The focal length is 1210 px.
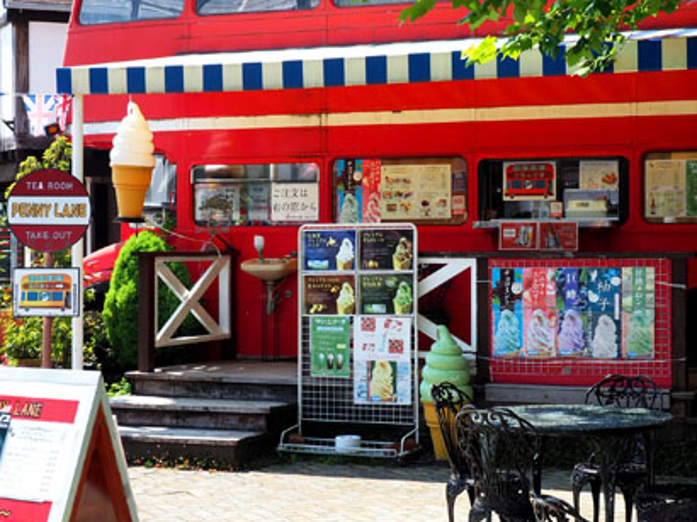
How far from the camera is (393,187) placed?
11357 millimetres

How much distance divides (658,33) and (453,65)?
5.38 feet

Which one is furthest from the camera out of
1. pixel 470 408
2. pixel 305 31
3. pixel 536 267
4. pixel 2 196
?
pixel 2 196

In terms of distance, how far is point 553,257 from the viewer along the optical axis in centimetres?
956

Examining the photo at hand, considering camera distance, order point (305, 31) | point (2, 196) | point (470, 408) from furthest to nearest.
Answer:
point (2, 196) > point (305, 31) > point (470, 408)

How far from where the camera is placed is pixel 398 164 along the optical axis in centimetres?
1132

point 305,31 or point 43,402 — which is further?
point 305,31

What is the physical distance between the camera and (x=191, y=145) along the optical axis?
39.9ft

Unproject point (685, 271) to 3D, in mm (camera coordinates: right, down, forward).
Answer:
(2533, 77, 9067)

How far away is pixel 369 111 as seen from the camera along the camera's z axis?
11421mm

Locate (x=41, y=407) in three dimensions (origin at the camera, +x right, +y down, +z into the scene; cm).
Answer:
(-109, 52, 434)

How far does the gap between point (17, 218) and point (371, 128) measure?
3715 millimetres

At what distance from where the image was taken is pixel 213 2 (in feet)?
38.9

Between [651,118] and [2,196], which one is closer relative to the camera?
[651,118]

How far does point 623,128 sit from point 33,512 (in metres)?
7.51

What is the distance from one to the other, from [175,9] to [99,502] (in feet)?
27.3

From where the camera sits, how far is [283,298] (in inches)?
463

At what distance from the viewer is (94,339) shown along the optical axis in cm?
1241

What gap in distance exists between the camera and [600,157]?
34.8ft

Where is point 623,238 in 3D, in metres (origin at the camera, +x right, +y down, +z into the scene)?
(2.39, -0.19, 10.53)

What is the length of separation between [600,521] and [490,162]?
3996 millimetres

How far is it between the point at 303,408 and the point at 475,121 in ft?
9.94

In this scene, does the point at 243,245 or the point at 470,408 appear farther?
the point at 243,245
